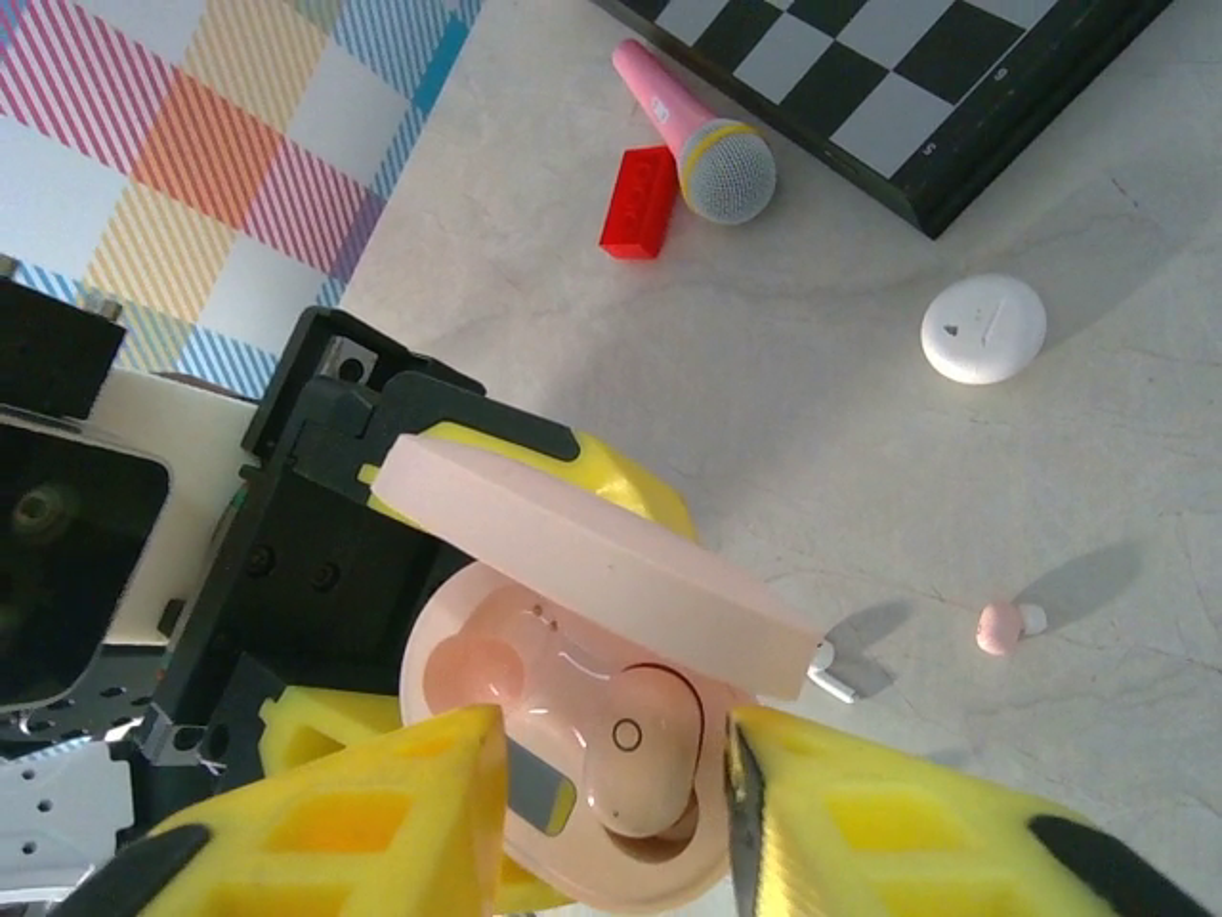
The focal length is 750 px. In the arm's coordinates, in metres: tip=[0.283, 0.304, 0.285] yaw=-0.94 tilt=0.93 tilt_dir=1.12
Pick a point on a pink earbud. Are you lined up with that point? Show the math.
Pink earbud: at (642, 744)
Going straight down, the gripper lands at: (637, 742)
Error right in the picture ≈ 0.001 m
Error up in the picture ≈ -0.001 m
Picture right, in the arm's axes = (cos(yaw), sin(yaw)) = (cos(-0.94), sin(-0.94)) = (0.590, -0.808)
Picture up, in the arm's axes = (-sin(yaw), cos(yaw)) = (0.808, 0.590)
Move = error right × picture right + error up × picture up = 0.001 × (0.590, -0.808) + (-0.001) × (0.808, 0.590) = (0.000, -0.001) m
Target = tip + move = (0.283, 0.304) + (0.000, -0.001) = (0.283, 0.303) m
Distance to move = √(0.000² + (-0.001)²) = 0.001 m
Lined up (within 0.02 m)? 0.001 < 0.02, so yes
